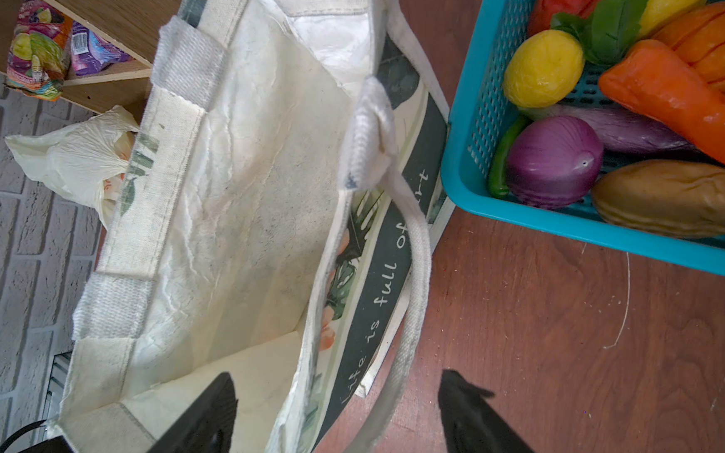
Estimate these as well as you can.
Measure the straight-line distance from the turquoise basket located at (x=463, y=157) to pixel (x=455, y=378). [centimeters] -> Approx. 18.3 centimetres
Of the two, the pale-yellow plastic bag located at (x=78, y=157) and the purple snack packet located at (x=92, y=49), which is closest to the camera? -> The purple snack packet
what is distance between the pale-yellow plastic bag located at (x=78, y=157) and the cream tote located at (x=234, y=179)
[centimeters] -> Approx. 37.8 centimetres
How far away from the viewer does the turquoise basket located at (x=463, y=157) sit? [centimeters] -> Approx. 23.6 centimetres
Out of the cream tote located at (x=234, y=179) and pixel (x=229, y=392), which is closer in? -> Pixel (x=229, y=392)
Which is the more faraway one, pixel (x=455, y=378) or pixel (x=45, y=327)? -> Pixel (x=45, y=327)
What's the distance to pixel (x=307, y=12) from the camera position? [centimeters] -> Approx. 15.8 centimetres
